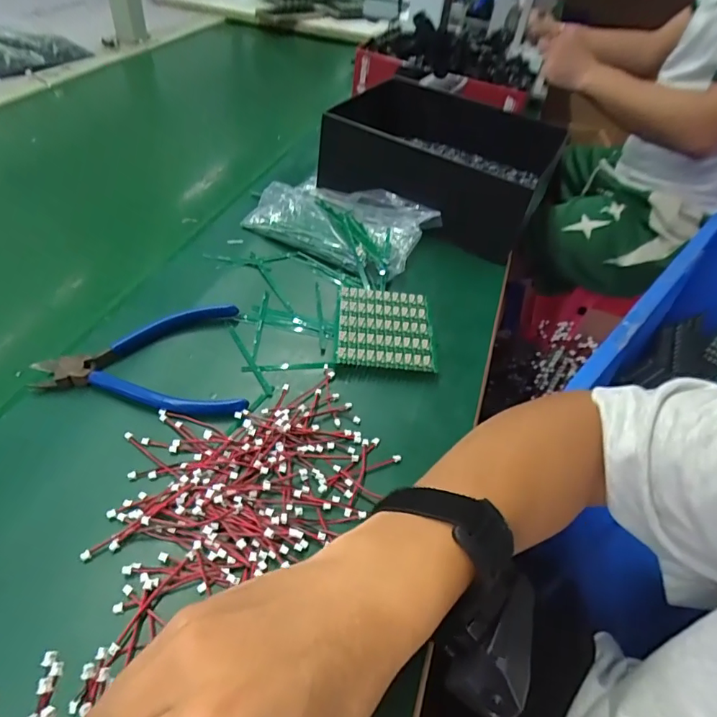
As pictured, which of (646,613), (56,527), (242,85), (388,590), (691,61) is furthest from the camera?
(242,85)

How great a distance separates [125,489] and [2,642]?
89 mm

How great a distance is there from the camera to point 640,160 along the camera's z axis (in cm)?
103.2

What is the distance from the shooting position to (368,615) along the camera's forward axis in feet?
0.610

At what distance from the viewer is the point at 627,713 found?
28.8 centimetres

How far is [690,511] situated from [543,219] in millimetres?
807

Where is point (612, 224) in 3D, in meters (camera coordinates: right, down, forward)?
(0.493, -0.260, 0.945)

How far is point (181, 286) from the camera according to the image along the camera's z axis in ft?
1.426

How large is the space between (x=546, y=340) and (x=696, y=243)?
23.2 cm

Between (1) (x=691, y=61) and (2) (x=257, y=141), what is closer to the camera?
(1) (x=691, y=61)

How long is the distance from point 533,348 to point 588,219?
38.1cm

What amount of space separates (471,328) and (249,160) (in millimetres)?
1208

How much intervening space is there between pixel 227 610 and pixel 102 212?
35.05 inches

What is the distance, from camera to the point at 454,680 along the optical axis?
220mm

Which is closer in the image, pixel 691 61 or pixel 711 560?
pixel 711 560

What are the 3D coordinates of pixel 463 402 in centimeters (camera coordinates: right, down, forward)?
(8.2, 3.5, 38.3)

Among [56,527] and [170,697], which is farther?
[56,527]

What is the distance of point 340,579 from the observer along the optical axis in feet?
0.639

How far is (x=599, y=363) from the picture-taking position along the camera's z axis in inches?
19.53

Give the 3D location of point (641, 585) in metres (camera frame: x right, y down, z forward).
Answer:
(0.295, 0.237, 0.509)

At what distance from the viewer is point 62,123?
0.825 meters

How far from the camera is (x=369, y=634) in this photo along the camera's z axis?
0.182 meters

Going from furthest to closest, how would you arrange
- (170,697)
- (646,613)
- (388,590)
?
(646,613), (388,590), (170,697)
